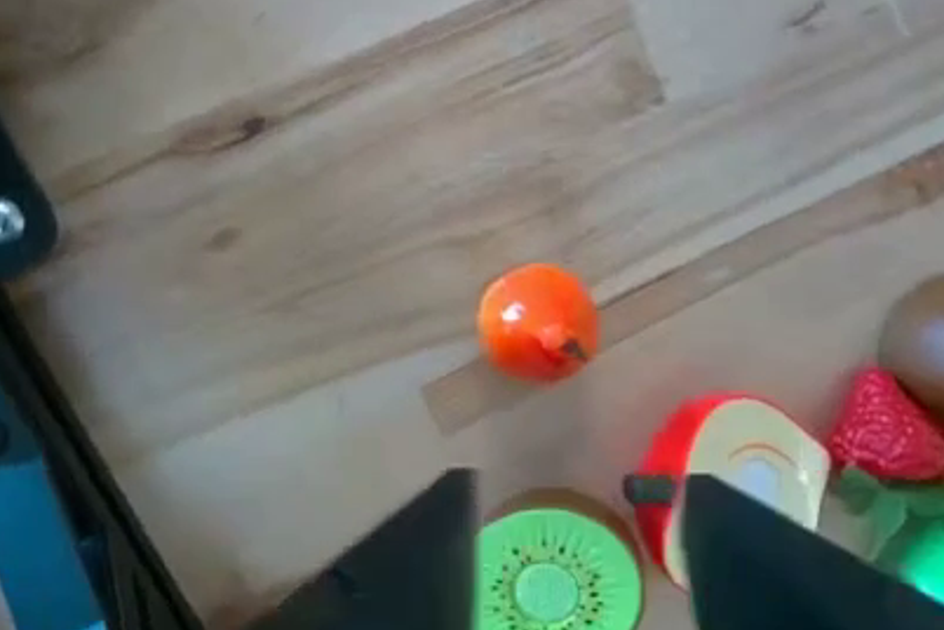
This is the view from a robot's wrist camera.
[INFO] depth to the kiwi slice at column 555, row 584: 8 inches.
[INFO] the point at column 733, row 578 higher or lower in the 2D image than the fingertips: Lower.
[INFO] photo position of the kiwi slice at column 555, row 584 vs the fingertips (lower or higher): Lower.
